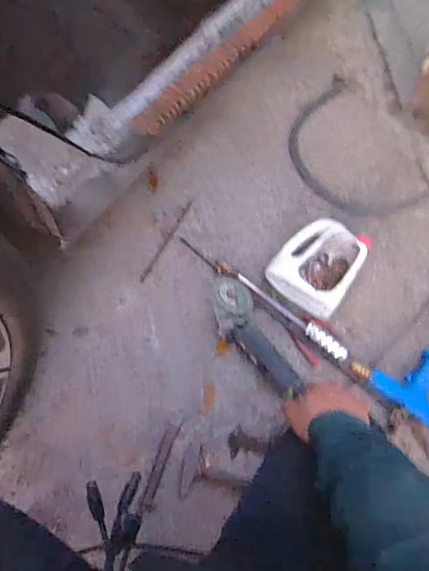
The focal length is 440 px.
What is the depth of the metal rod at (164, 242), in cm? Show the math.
Endpoints: (191, 201), (140, 282)
True size ~ 24.0 cm
Size in pixels = sqrt((191 - 140)**2 + (282 - 201)**2) = 96 px
Depth = focal length * true size / size in pixels = 440 * 24.0 / 96 = 110.0 cm
